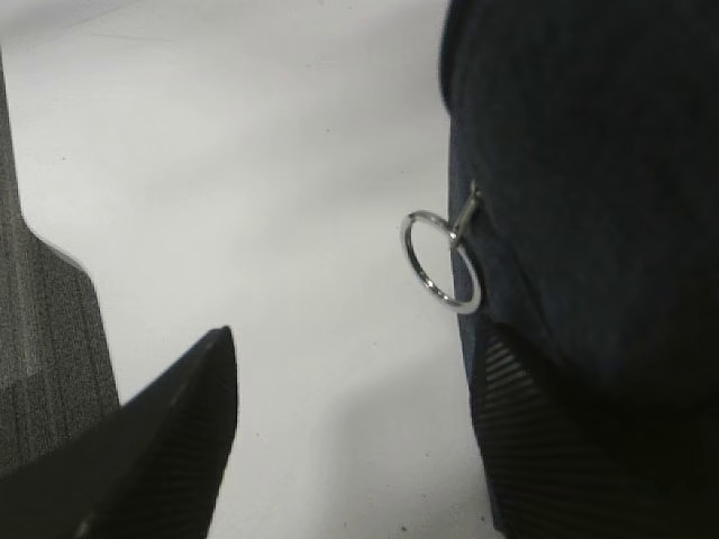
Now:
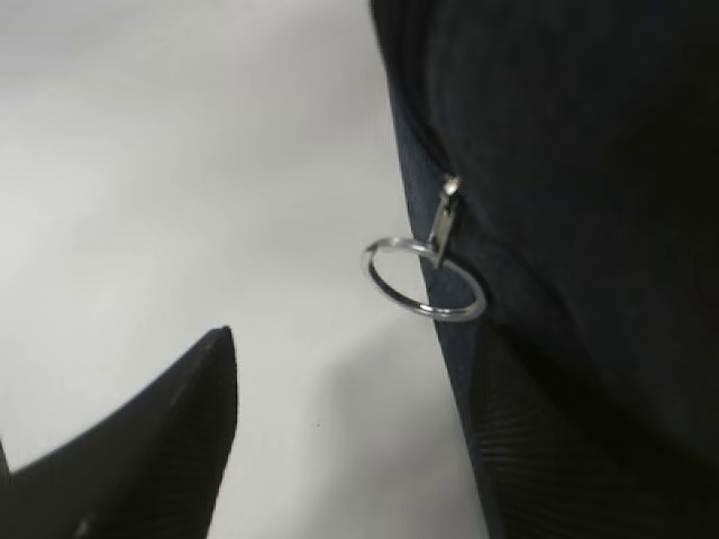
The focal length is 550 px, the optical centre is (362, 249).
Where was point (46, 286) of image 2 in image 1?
[162, 201]
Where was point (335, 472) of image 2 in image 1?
[393, 371]
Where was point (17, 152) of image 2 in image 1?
[145, 94]
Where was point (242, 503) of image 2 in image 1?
[312, 385]
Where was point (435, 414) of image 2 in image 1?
hidden
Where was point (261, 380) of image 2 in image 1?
[337, 294]
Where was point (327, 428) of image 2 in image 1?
[390, 338]
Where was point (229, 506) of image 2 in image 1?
[301, 386]
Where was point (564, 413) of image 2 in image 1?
on the gripper
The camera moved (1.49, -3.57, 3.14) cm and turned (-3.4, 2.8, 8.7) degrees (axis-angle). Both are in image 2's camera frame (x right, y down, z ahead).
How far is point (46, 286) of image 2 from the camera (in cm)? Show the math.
In image 1: (162, 201)
Lens distortion: small
Without the rotation = (162, 201) rotated by (3.4, -2.8, -8.7) degrees = (122, 201)
Shift in y = 201 - 286 = -85 px
Pixels from centre = 201 - 249 = -48 px
Depth = (focal length · move down - pixels from centre · move ahead) / shift = (550 · (-3.57) - (-48) · 3.14) / (-85) = (-1963.5 - (-150.72)) / (-85) = -1812.78 / (-85) = 21.3 cm
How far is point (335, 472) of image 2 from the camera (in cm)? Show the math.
In image 1: (393, 371)
Lens distortion: small
Without the rotation = (393, 371) rotated by (3.4, -2.8, -8.7) degrees = (381, 333)
Shift in y = 333 - 472 = -139 px
Pixels from centre = 333 - 249 = 84 px
Depth = (focal length · move down - pixels from centre · move ahead) / shift = (550 · (-3.57) - 84 · 3.14) / (-139) = (-1963.5 - 263.76) / (-139) = -2227.26 / (-139) = 16.0 cm
